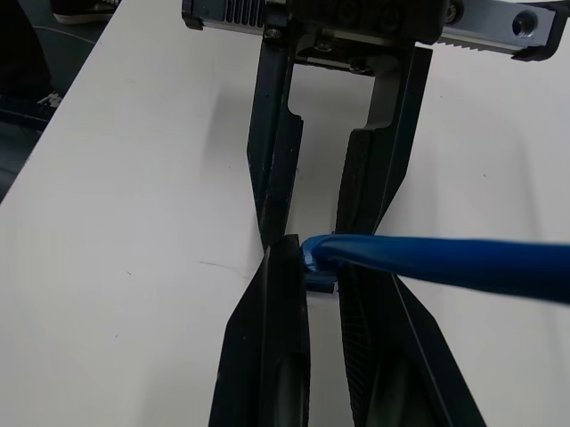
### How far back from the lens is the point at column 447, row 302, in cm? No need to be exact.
approximately 14 cm

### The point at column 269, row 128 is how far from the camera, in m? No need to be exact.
approximately 0.10 m

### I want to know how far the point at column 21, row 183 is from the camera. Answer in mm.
approximately 139 mm

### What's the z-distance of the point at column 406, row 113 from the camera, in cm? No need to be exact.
approximately 10 cm

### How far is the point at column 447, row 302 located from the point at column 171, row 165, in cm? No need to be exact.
approximately 13 cm

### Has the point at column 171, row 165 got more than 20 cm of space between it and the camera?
no

